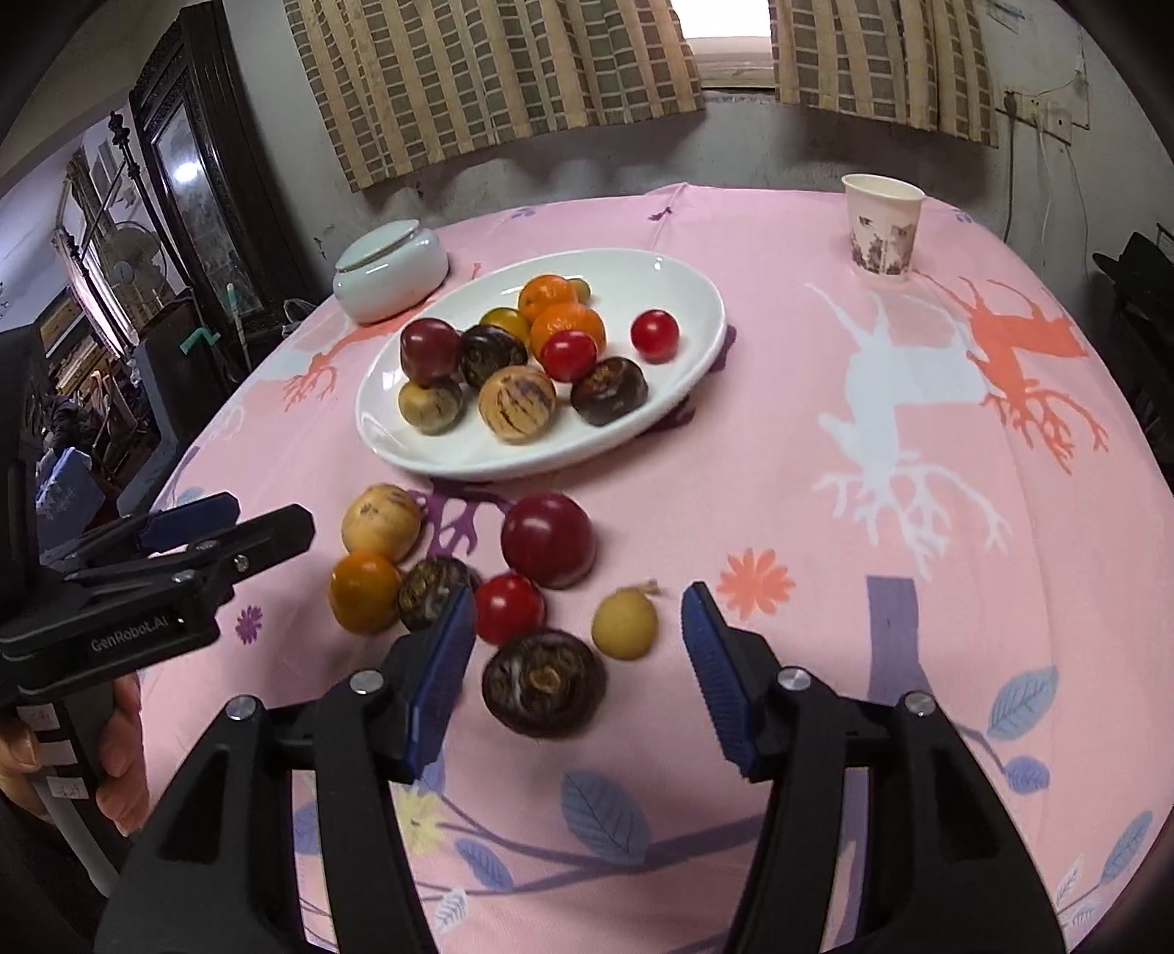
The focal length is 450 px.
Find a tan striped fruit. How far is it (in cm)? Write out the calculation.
Location: (515, 402)
Endpoints: (491, 429), (545, 375)
Size in pixels = √((545 - 491)² + (429 - 375)²) = 76 px
Physical size ≈ 4.1 cm
Distance from the camera = focal length × physical size / size in pixels = 450 × 4.1 / 76 = 24.3 cm
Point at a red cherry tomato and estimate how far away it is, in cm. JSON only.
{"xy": [654, 332], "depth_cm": 26.0}
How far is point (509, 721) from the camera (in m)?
0.15
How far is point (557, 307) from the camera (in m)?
0.26
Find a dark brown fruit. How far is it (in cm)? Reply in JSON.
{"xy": [544, 684], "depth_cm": 15.0}
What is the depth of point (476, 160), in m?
0.90
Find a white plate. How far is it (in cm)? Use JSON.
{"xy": [629, 282], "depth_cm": 33.2}
